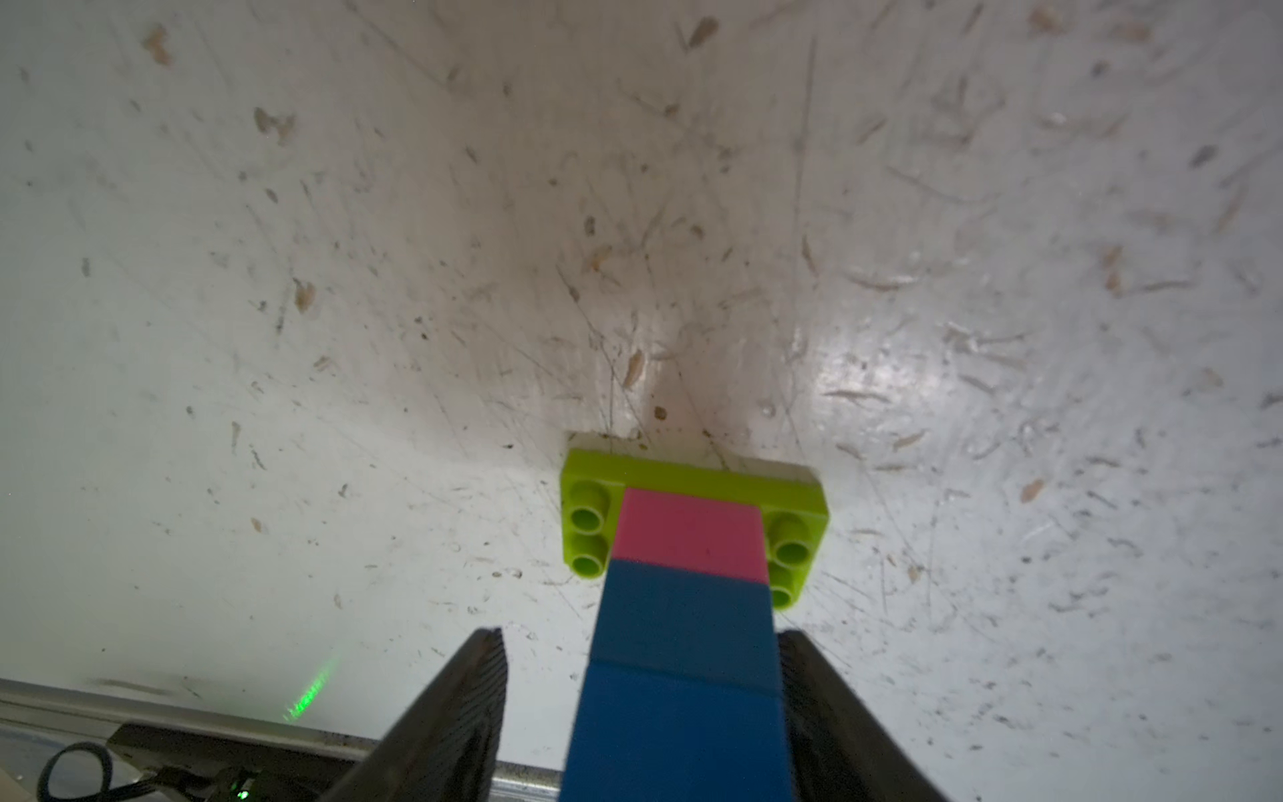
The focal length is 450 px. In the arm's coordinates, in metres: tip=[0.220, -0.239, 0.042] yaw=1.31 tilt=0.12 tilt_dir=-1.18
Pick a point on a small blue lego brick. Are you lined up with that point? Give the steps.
Small blue lego brick: at (674, 739)
Where the gripper would land: (651, 529)
Error right in the picture ≈ 0.007 m
Error up in the picture ≈ 0.020 m, ignoring height (the point only appears below the landing spot because of the viewpoint)
Picture right, in the arm's axes = (cos(yaw), sin(yaw)) = (cos(1.31), sin(1.31)) = (0.258, 0.966)
Picture up, in the arm's axes = (-sin(yaw), cos(yaw)) = (-0.966, 0.258)
Move = error right * picture right + error up * picture up = 0.007 * (0.258, 0.966) + 0.020 * (-0.966, 0.258) = (-0.018, 0.012) m
New position = tip + move = (0.220, -0.239) + (-0.018, 0.012) = (0.202, -0.227) m
Distance to move = sqrt((-0.018)^2 + 0.012^2) = 0.022 m
Lined up (within 0.02 m)? 0.022 >= 0.02, so no
